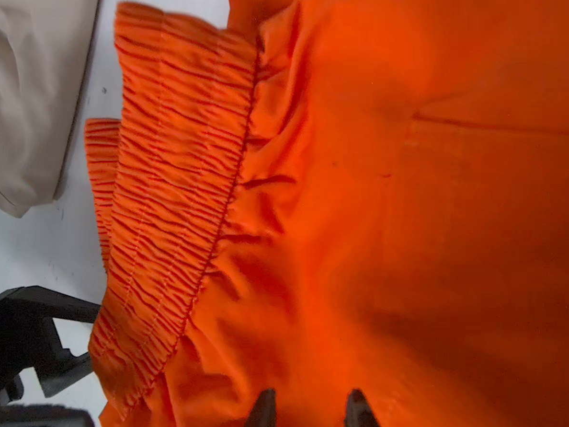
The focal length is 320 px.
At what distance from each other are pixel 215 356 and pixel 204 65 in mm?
109

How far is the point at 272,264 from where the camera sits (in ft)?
0.44

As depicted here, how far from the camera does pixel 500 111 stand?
0.303 feet

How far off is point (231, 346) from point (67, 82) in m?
0.25

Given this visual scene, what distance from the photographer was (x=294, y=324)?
0.13 metres

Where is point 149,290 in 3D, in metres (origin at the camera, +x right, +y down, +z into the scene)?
(-0.060, 0.033, 0.150)

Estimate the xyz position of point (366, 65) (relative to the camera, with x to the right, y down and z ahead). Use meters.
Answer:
(0.028, -0.046, 0.106)

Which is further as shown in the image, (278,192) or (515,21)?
(278,192)

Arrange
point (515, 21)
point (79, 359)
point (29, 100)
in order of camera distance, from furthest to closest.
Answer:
1. point (29, 100)
2. point (79, 359)
3. point (515, 21)

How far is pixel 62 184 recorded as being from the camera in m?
0.30

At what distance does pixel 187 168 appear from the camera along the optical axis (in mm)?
130

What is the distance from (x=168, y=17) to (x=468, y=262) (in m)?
0.13

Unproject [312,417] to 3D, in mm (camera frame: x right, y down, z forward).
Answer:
(12, 78, 129)

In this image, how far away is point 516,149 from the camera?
0.300 feet

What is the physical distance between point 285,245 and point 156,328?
7.3 centimetres

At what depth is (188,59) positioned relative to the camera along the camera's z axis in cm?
11.8

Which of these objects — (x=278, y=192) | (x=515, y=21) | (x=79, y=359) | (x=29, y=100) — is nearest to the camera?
(x=515, y=21)

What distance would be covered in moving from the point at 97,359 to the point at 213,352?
2.76 inches

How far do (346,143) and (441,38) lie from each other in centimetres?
4.1

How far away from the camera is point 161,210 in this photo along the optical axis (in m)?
0.14

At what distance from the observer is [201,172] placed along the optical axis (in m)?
0.13
